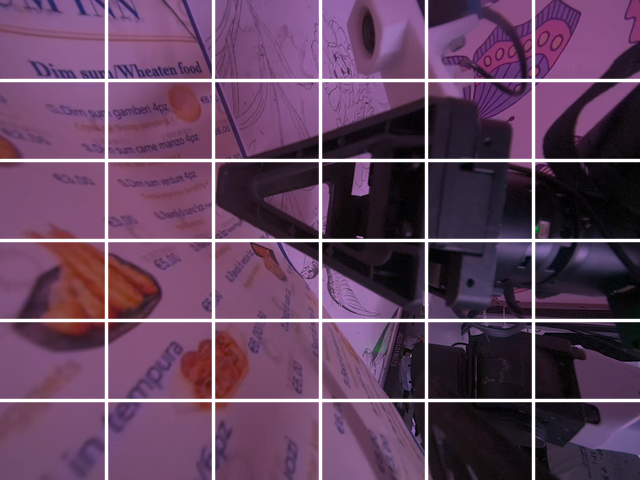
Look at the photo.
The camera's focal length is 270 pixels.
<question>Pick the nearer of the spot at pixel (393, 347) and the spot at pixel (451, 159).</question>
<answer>the spot at pixel (451, 159)</answer>
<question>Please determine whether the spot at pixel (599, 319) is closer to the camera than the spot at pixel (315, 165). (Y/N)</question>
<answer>N</answer>
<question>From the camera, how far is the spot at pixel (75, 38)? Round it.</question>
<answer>0.11 metres</answer>
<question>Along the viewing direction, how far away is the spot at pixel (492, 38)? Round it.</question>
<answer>0.38 metres</answer>
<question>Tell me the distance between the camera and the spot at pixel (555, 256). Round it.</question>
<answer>0.14 metres</answer>
